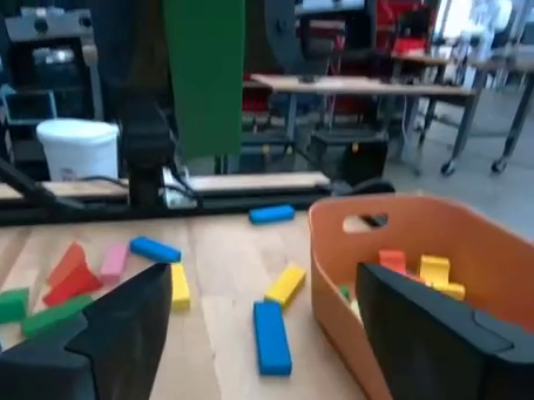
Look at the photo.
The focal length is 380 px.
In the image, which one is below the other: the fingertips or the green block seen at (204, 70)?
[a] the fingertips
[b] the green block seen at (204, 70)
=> a
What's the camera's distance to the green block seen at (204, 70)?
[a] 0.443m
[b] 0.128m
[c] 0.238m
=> b
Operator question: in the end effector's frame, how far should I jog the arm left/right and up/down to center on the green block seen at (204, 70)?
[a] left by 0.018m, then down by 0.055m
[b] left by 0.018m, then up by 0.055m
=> b
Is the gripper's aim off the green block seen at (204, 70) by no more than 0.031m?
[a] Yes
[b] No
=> b
